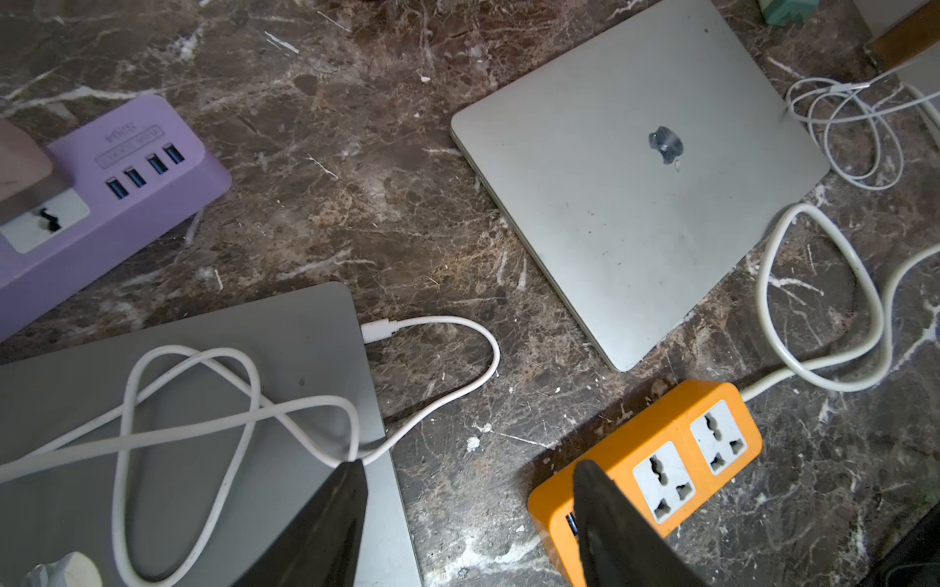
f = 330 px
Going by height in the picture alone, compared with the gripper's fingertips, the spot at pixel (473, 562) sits lower.
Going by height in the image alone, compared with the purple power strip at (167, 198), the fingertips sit lower.
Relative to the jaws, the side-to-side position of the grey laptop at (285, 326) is 10 cm to the left.
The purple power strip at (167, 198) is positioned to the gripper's left.
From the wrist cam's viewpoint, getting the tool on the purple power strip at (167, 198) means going up.
